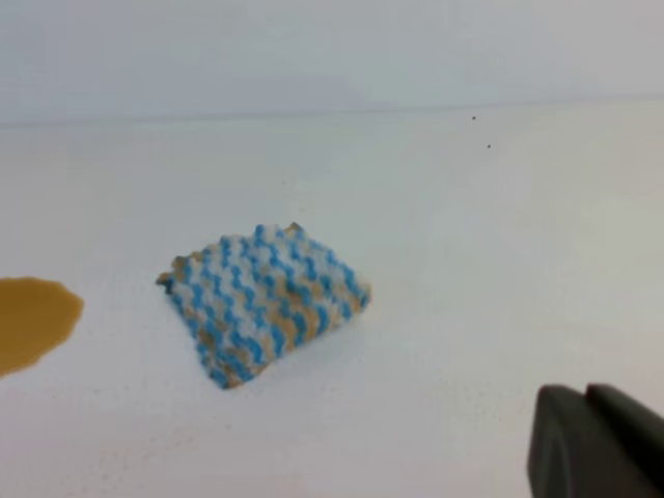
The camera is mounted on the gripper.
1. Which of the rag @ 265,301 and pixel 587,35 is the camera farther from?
pixel 587,35
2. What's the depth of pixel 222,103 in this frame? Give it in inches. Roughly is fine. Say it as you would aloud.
twenty-two inches
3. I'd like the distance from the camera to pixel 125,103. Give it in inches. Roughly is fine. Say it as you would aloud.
twenty-one inches
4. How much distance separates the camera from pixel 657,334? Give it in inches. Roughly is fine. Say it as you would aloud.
fourteen inches
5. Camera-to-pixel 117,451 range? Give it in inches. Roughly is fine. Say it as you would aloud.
eleven inches
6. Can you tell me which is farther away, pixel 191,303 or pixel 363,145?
pixel 363,145
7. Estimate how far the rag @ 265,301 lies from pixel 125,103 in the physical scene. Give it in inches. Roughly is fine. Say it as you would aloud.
eleven inches
